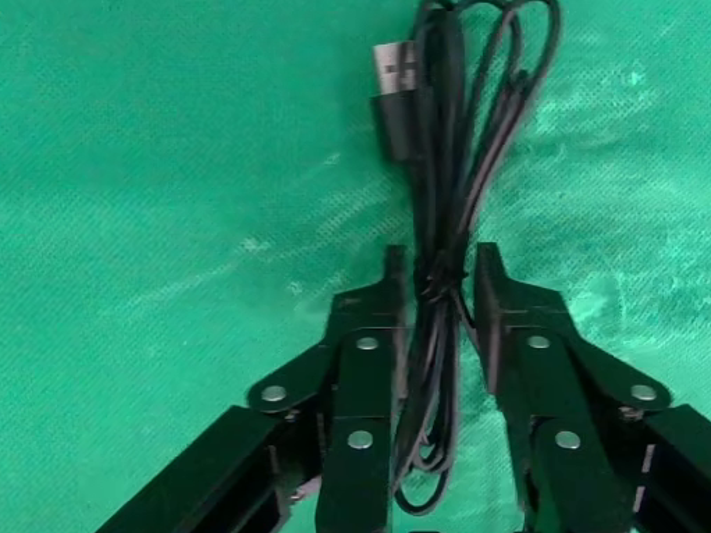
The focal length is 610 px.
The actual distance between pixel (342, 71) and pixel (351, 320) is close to 7.7 cm.
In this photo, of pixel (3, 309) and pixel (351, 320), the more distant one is pixel (3, 309).
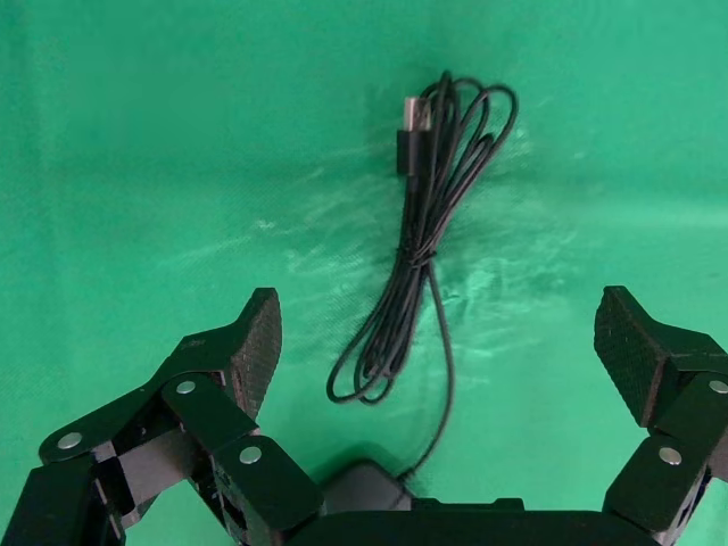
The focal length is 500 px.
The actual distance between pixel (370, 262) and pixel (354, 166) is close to 4.6 cm.
